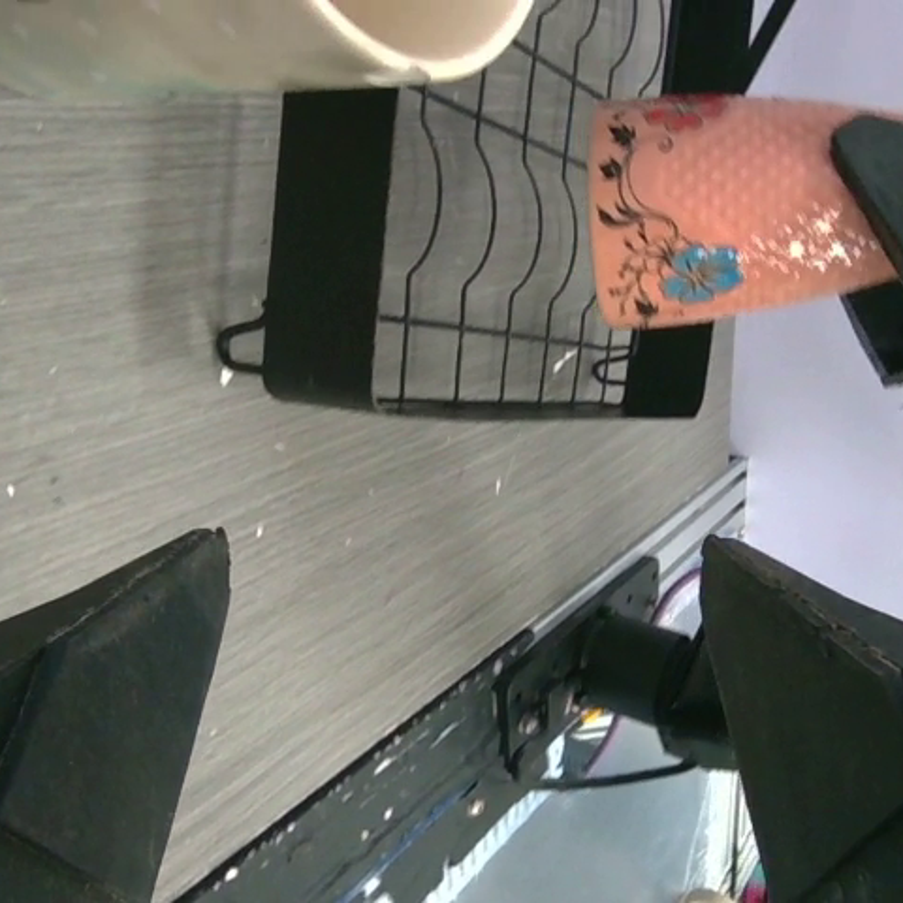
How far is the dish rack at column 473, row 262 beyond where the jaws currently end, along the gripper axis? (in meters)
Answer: 0.241 meters
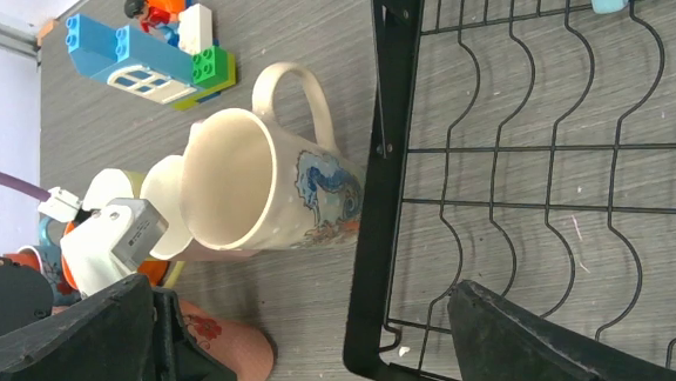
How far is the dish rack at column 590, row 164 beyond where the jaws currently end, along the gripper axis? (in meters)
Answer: 0.158 meters
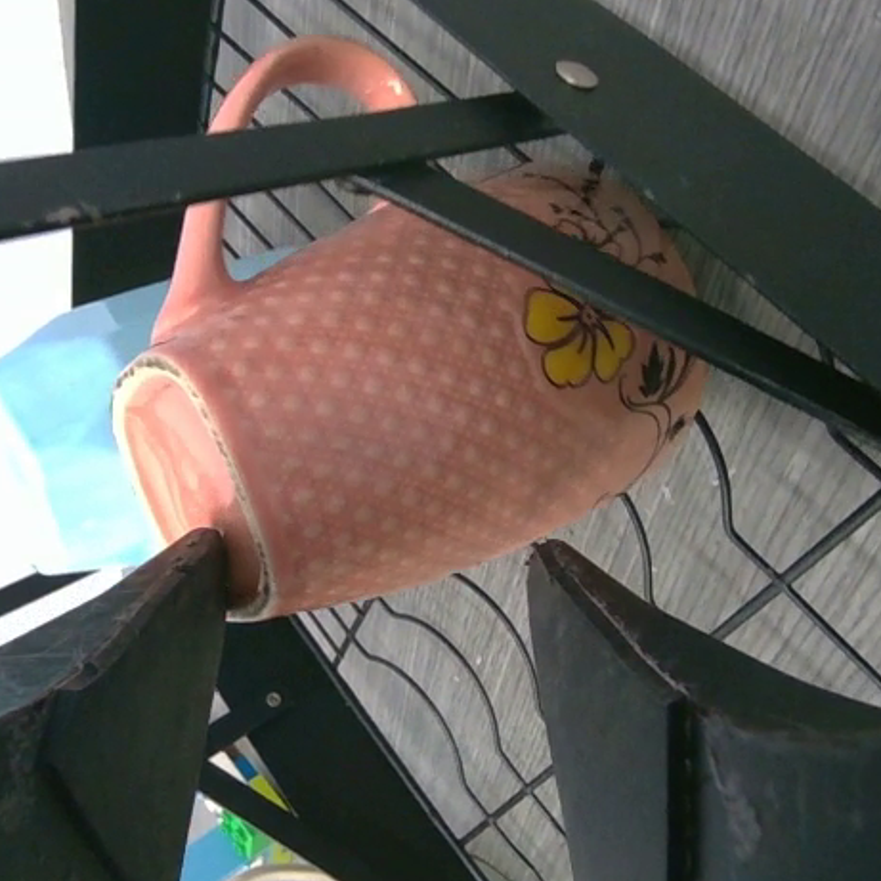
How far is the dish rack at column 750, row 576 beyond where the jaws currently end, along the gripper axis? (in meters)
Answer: 0.021 meters
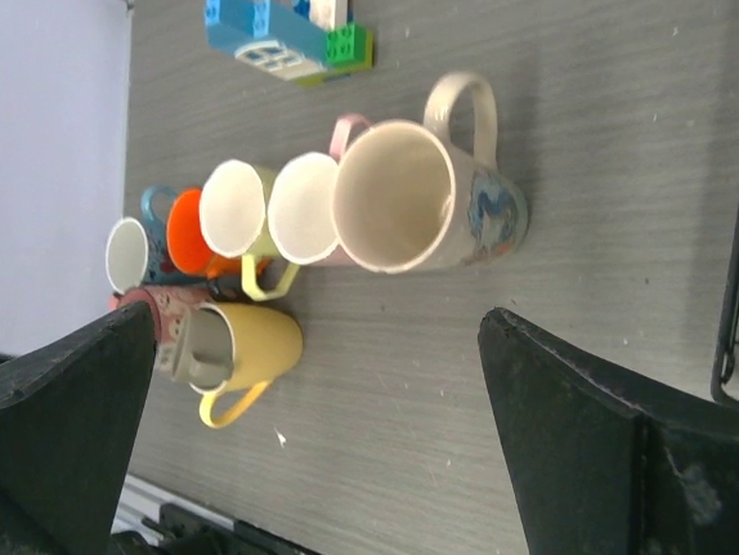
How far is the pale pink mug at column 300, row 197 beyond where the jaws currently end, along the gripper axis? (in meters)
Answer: 0.230 meters
